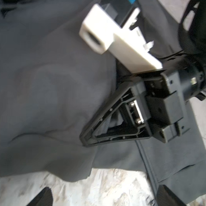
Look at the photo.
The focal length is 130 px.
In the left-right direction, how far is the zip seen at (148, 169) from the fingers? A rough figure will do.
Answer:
right by 8 cm
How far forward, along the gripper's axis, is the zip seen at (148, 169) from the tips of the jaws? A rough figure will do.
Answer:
approximately 10 cm
